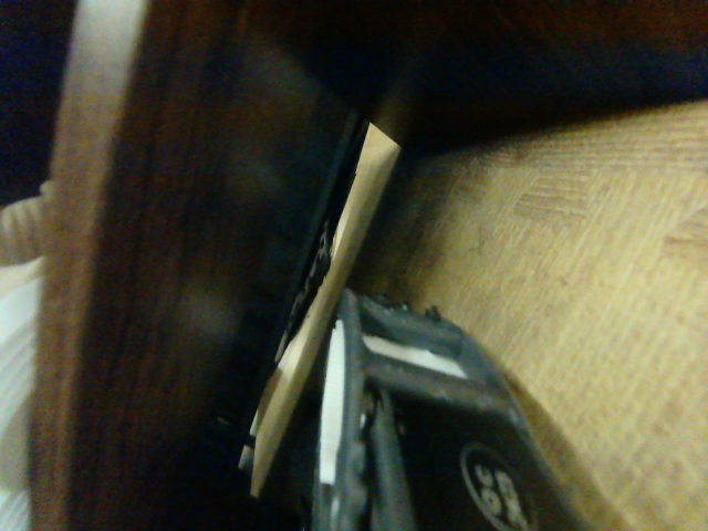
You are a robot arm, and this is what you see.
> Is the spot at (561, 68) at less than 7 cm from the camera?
no
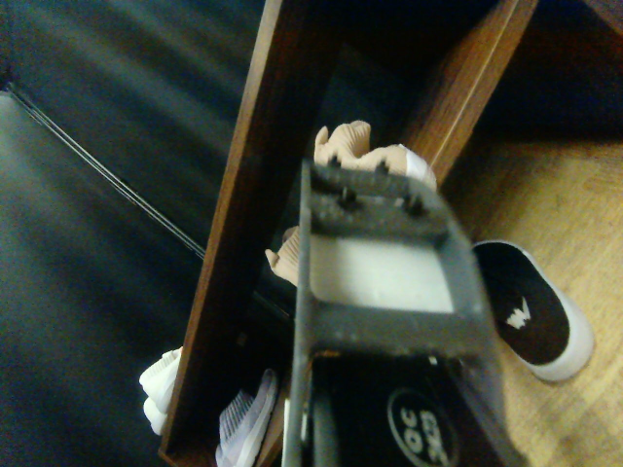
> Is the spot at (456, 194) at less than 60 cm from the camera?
yes
